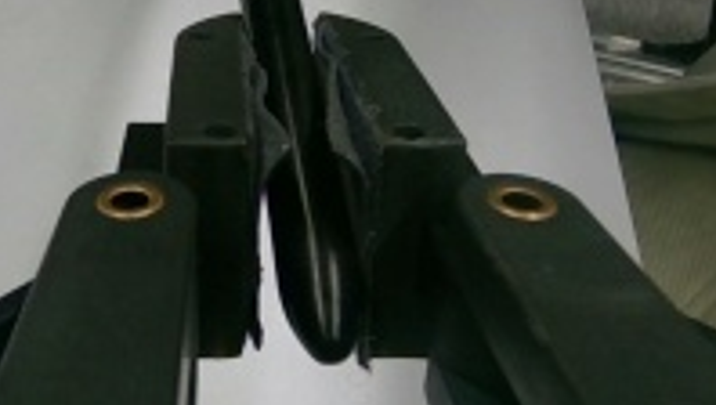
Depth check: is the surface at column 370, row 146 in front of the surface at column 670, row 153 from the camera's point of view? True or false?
true
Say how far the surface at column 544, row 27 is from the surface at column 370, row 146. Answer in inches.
8.6
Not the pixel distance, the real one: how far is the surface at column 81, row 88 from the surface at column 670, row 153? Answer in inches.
9.5
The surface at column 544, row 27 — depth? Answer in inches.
11.4
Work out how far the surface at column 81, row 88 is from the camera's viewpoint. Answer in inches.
8.8
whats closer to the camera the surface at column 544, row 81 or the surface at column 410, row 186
surface at column 410, row 186
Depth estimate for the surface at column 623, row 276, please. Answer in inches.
2.8
